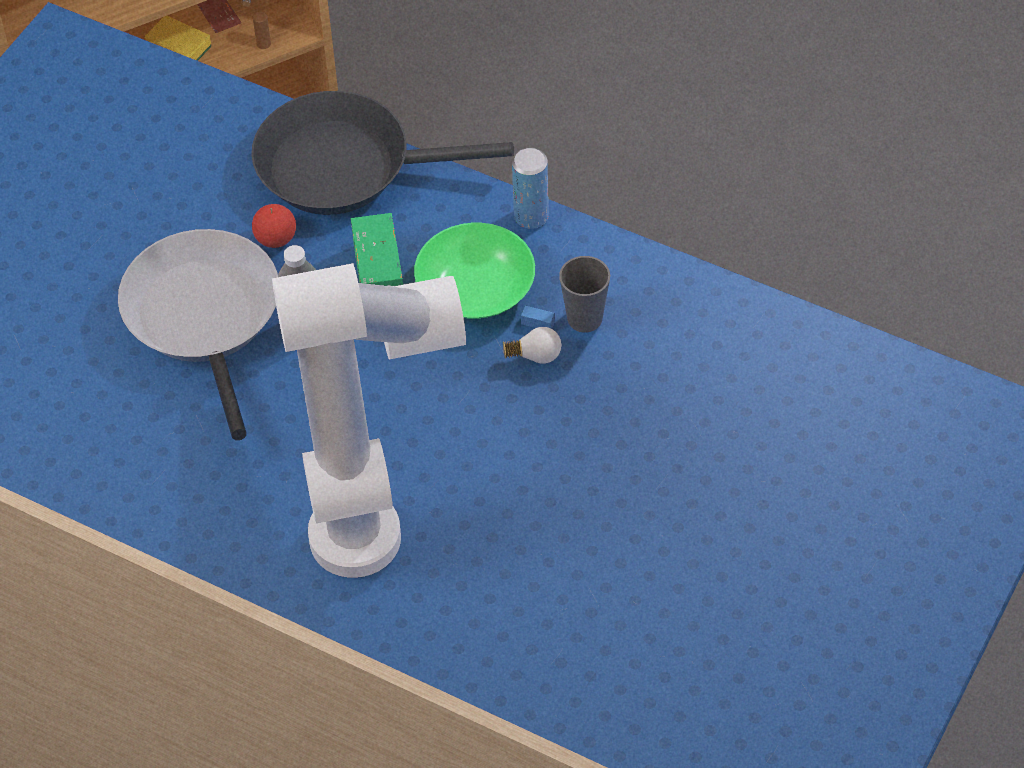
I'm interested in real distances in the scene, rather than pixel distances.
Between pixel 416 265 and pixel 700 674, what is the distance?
30.98 inches

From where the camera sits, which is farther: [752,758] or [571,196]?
[571,196]

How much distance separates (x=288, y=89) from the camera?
16.699ft

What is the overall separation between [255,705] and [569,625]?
0.473 metres

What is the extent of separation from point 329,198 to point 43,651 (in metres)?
0.815

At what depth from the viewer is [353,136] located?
4.096 m

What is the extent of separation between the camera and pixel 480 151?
3992 millimetres

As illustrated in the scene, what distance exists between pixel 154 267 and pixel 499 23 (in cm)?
175.7

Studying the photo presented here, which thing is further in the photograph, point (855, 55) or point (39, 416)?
point (855, 55)

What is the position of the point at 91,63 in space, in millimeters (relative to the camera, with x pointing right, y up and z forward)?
(-678, 517, 4208)

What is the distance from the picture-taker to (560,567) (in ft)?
11.890

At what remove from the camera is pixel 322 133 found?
410.2 centimetres

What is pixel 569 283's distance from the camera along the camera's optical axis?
12.602ft

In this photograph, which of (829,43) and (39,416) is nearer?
(39,416)

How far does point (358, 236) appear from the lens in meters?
3.896

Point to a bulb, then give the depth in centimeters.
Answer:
[535, 346], 379.4 centimeters

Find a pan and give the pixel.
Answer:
(341, 151)

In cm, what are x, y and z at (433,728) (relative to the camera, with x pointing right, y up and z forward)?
(-10.4, -45.5, 344.6)

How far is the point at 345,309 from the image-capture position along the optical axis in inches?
130.71
